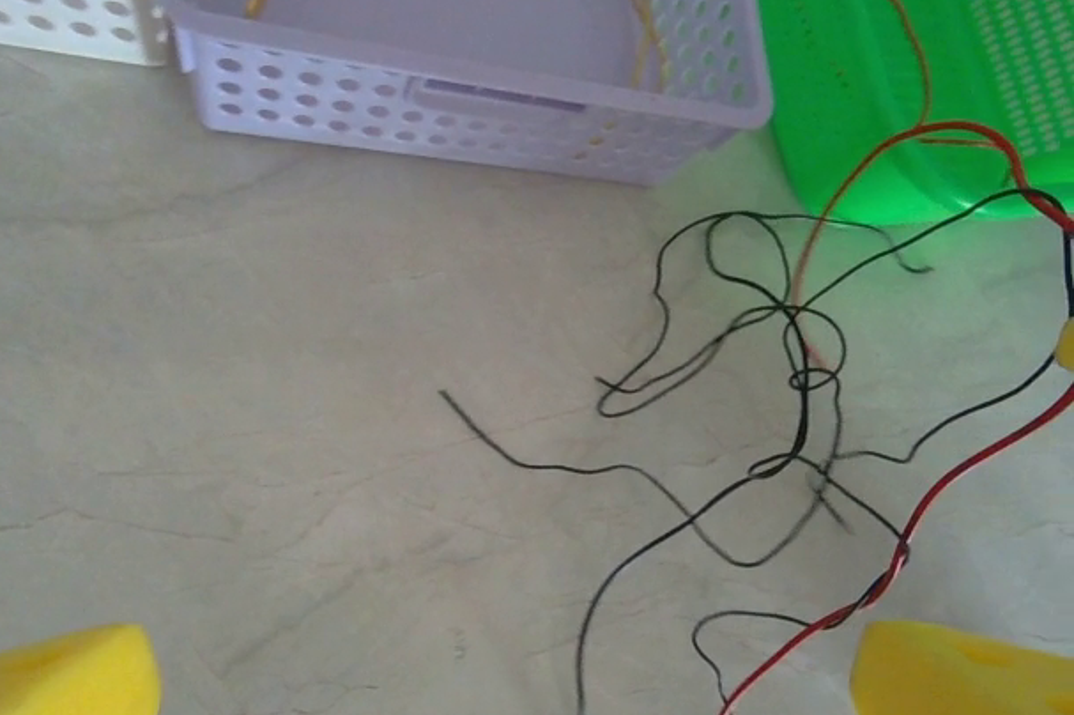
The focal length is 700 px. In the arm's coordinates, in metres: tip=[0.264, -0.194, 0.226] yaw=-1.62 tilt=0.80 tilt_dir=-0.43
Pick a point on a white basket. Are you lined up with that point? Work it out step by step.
White basket: pixel (466, 66)
Going straight down, the gripper lands at: (318, 616)
Error right in the image ≈ 0.030 m
Error up in the image ≈ 0.200 m
Image right, in the arm's axes = (cos(yaw), sin(yaw)) = (cos(-1.62), sin(-1.62)) = (-0.049, -0.999)
Image up, in the arm's axes = (-sin(yaw), cos(yaw)) = (0.999, -0.049)
Move = error right × image right + error up × image up = 0.030 × (-0.049, -0.999) + 0.200 × (0.999, -0.049) = (0.198, -0.040) m
Goal = tip + move = (0.264, -0.194) + (0.198, -0.040) = (0.462, -0.234) m
Length of the move = √(0.198² + (-0.040)²) = 0.202 m
Lined up (within 0.02 m)? 0.202 ≥ 0.02, so no
